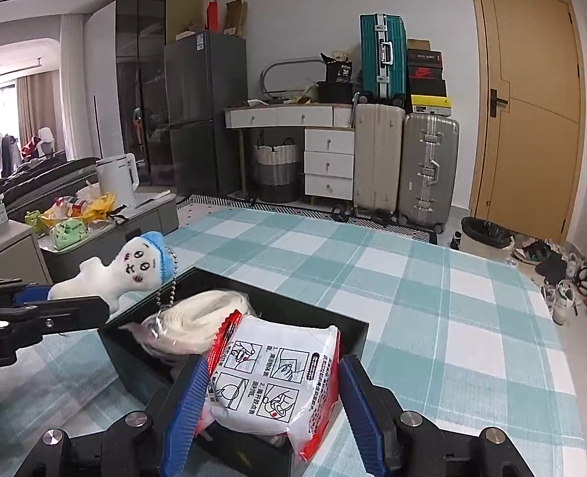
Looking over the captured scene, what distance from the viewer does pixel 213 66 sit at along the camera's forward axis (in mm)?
1987

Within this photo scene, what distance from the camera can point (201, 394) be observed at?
0.097m

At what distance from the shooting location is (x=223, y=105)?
86.26 inches

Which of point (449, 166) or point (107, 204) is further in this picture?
point (449, 166)

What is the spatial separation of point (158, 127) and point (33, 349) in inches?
107.99

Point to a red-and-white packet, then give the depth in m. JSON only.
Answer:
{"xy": [278, 375], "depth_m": 0.104}

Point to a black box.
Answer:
(322, 321)

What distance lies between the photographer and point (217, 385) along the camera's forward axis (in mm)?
105

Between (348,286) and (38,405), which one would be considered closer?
(38,405)

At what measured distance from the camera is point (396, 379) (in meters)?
0.241

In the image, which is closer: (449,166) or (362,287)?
(362,287)

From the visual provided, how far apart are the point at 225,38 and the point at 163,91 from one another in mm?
732

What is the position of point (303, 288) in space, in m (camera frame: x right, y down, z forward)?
(0.013, 0.064, 0.383)

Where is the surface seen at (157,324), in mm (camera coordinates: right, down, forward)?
(-102, 62, 200)

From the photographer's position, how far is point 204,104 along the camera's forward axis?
2.121 meters

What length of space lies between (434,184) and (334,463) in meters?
1.776

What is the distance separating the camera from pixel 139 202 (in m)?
1.124

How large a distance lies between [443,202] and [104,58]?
3.428 m

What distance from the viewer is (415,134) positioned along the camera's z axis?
1613 mm
